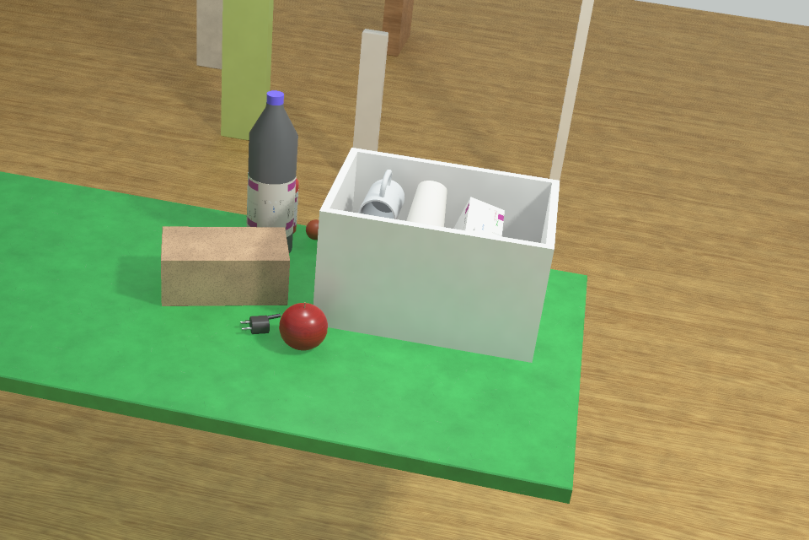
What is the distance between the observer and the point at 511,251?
1.72m

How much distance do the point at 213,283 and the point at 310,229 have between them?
0.29 m

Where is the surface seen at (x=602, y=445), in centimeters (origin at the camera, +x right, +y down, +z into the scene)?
(48.2, 42.6, 263.5)

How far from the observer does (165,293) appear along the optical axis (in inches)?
72.52

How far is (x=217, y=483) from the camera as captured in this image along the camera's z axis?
238.4 cm

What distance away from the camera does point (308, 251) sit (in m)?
2.06

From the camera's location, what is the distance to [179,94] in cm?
426.0

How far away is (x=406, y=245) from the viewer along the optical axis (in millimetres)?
1747

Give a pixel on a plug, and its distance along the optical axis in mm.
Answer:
[257, 325], 1798 mm

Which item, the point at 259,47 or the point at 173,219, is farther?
the point at 259,47

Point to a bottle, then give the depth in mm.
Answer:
[272,169], 1934 mm

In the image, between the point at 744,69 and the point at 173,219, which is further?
the point at 744,69

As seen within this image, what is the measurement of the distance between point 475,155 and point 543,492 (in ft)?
8.46

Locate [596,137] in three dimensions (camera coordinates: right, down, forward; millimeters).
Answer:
(764, -529, 4307)

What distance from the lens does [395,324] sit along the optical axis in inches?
71.88

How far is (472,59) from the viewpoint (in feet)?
16.26

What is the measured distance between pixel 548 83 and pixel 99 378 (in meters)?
3.46

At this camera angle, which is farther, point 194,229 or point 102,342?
point 194,229

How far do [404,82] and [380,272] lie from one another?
116.17 inches
